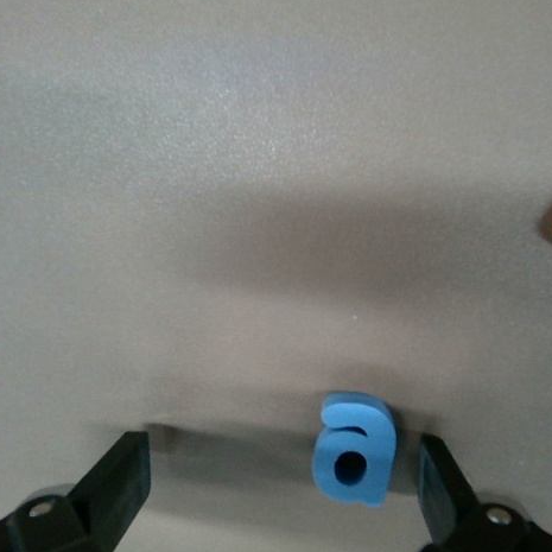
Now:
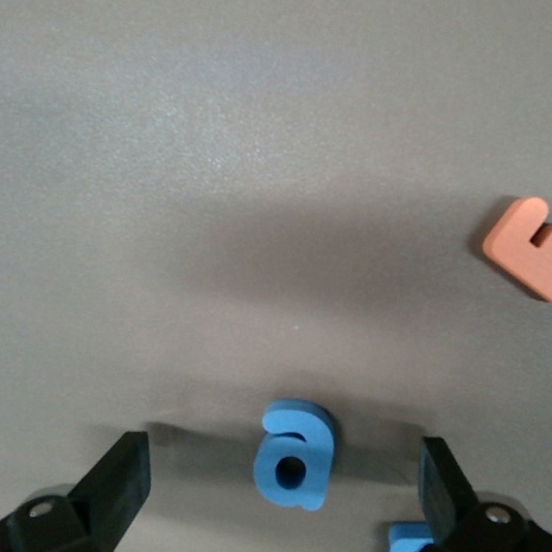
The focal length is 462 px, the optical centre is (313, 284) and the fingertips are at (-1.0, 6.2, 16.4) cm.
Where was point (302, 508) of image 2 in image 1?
[362, 505]
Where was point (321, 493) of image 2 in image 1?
[382, 489]
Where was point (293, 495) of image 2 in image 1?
[353, 492]
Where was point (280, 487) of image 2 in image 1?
[340, 483]
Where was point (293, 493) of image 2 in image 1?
[353, 489]
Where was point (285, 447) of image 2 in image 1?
[345, 442]
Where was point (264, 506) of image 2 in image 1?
[313, 504]
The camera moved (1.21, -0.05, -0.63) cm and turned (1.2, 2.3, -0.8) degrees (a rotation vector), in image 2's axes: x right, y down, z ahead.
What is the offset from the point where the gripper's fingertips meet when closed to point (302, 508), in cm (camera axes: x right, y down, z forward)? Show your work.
Same point in image 1: (362, 505)
Lens distortion: small
Corrected for the turn = (362, 505) rotated by (-1.2, -2.3, 0.8) degrees = (341, 517)
Shift in x = 341 - 302 = 39 px
Pixels from centre = 341 - 313 = 28 px
Depth = (focal length * move right - pixels from centre * move ahead) / shift = (462 * 1.21 - 28 * (-0.63)) / 39 = (559.02 - (-17.64)) / 39 = 576.66 / 39 = 14.8 cm
Right of the camera = (x - centre x) * depth / focal length = (302 - 313) * 14.8 / 462 = -0.4 cm
Down from the camera = (y - centre y) * depth / focal length = (508 - 284) * 14.8 / 462 = 7.2 cm
From the fingertips = (right, down, depth) - fingertips = (-0.4, 7.2, 14.8) - (-1.0, 6.2, 16.4) = (0.6, 1.0, -1.6) cm
Is that point where the fingertips would close? yes
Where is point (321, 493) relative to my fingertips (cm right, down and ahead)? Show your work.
Same point in image 1: (382, 489)
Lens distortion: small
Corrected for the turn = (382, 489) rotated by (-1.2, -2.3, 0.8) degrees = (361, 500)
Shift in x = 361 - 321 = 40 px
Pixels from centre = 361 - 313 = 48 px
Depth = (focal length * move right - pixels from centre * move ahead) / shift = (462 * 1.21 - 48 * (-0.63)) / 40 = (559.02 - (-30.24)) / 40 = 589.26 / 40 = 14.7 cm
Right of the camera = (x - centre x) * depth / focal length = (321 - 313) * 14.7 / 462 = 0.3 cm
Down from the camera = (y - centre y) * depth / focal length = (493 - 284) * 14.7 / 462 = 6.6 cm
From the fingertips = (right, down, depth) - fingertips = (0.3, 6.6, 14.7) - (-1.0, 6.2, 16.4) = (1.3, 0.4, -1.7) cm
Is that point where the fingertips would close? yes
